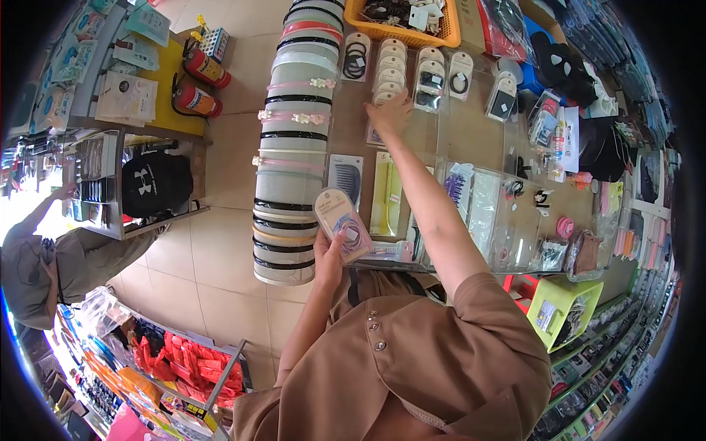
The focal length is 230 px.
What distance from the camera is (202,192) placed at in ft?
4.011

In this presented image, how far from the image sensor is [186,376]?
43.73 inches

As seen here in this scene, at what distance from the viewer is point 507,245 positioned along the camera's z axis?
23.09 inches

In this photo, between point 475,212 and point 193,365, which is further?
point 193,365

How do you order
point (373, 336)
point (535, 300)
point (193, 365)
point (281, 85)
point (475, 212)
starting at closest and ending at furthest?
point (373, 336) → point (281, 85) → point (475, 212) → point (535, 300) → point (193, 365)

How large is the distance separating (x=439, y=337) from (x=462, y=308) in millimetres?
44

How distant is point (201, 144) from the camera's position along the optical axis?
1.128 m

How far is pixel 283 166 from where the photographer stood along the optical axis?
400mm

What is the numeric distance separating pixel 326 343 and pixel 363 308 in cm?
10.7

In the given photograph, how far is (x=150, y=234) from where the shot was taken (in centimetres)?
103.6

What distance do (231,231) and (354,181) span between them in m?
1.043

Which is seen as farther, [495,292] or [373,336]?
[373,336]

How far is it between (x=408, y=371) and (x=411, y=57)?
646 mm

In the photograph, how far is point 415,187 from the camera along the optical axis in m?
0.363

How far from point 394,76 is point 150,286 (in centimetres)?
227.0

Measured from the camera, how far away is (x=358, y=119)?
523mm

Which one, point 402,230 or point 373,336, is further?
point 402,230

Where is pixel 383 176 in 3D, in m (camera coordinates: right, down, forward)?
(0.098, -0.111, 0.542)

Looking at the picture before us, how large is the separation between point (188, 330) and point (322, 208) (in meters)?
1.978

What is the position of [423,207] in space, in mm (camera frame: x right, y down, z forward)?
(130, -23, 350)

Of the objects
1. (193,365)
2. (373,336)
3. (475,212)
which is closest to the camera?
(373,336)

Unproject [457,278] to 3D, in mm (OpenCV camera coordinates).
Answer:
(142, 71, 251)

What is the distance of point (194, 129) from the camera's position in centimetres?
106.1
